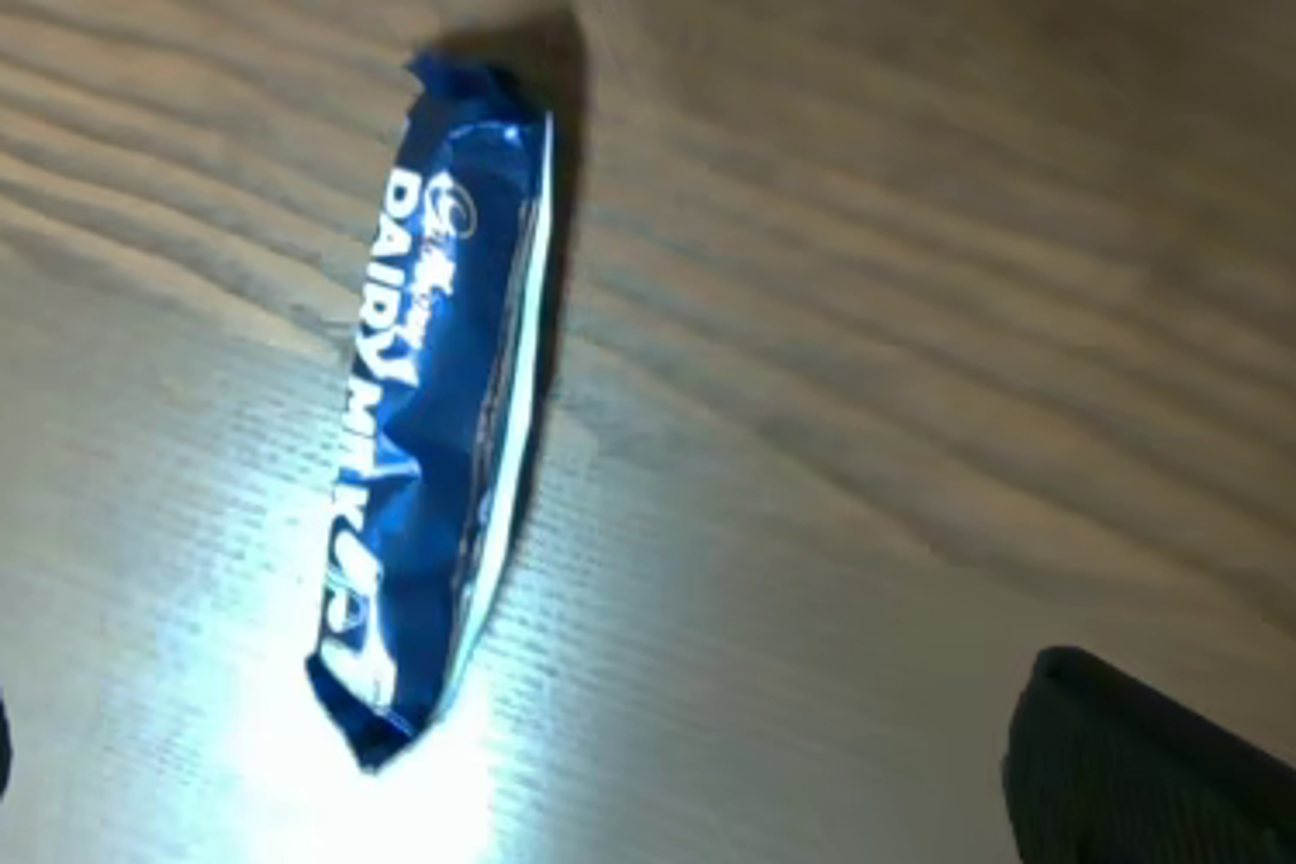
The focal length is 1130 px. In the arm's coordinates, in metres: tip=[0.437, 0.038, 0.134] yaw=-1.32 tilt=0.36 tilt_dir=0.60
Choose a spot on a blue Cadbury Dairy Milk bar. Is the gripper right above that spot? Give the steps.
Blue Cadbury Dairy Milk bar: at (437, 412)
Going straight down, the gripper lands at: (579, 386)
Offset right in the picture ≈ -0.026 m
Offset up in the picture ≈ -0.003 m
Picture right, in the arm's axes = (cos(yaw), sin(yaw)) = (cos(-1.32), sin(-1.32)) = (0.248, -0.969)
Picture up, in the arm's axes = (-sin(yaw), cos(yaw)) = (0.969, 0.248)
Move = offset right × picture right + offset up × picture up = -0.026 × (0.248, -0.969) + (-0.003) × (0.969, 0.248) = (-0.009, 0.024) m
New position = tip + move = (0.437, 0.038) + (-0.009, 0.024) = (0.428, 0.062) m
Length of the move = √((-0.009)² + 0.024²) = 0.026 m
Lined up (within 0.02 m)? 0.026 ≥ 0.02, so no
